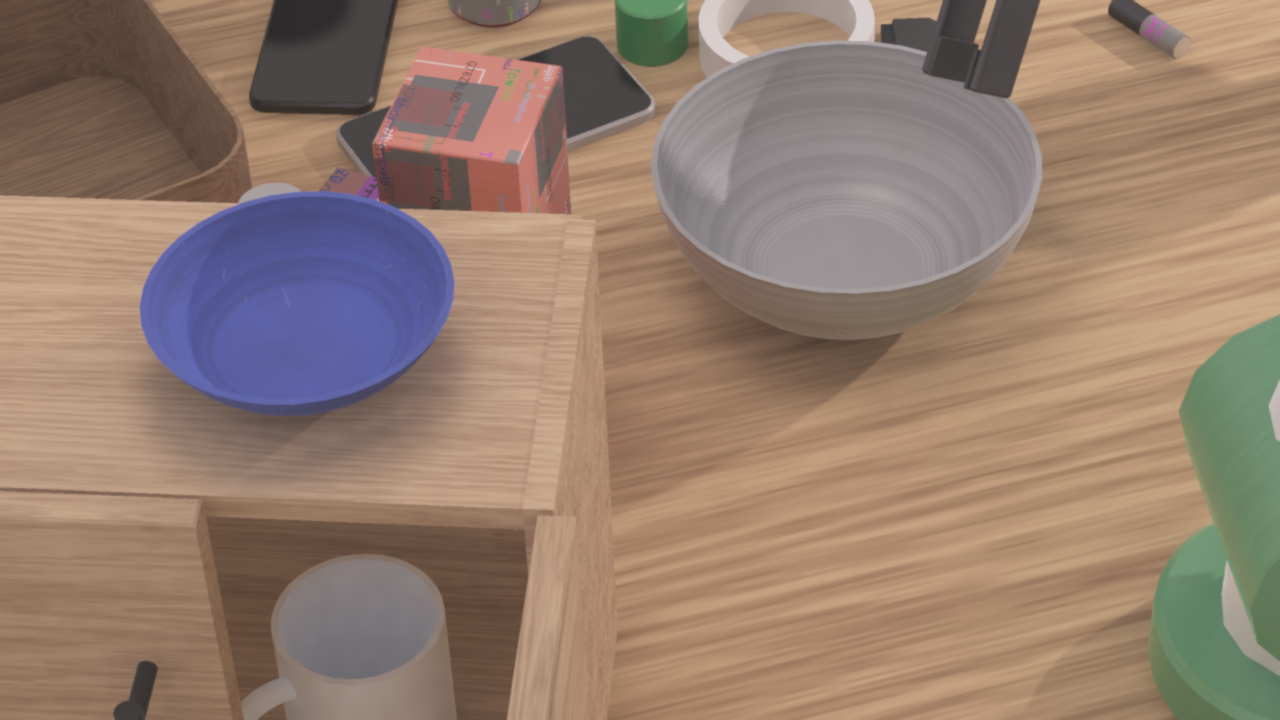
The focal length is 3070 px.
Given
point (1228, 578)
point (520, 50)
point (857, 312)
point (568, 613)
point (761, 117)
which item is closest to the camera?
point (568, 613)

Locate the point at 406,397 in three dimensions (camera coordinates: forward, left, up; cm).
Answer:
(115.4, 8.8, -1.4)

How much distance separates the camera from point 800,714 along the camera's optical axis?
1.352 meters

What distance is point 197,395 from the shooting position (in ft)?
3.801

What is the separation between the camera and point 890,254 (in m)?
1.562

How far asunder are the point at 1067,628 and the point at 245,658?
36.9 cm

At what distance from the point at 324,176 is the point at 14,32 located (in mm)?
187

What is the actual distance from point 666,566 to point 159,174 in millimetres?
390

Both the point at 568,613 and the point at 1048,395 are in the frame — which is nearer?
the point at 568,613

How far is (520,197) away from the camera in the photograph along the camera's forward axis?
4.408 ft

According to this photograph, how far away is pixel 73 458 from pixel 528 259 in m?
0.196

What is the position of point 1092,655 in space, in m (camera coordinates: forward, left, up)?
(1.372, -0.202, -0.132)

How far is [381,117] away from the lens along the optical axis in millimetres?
1647

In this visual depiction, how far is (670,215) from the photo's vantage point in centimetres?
148.2

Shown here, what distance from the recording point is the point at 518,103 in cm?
136.0

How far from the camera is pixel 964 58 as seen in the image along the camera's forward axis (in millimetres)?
1189

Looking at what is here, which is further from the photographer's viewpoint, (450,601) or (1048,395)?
(1048,395)
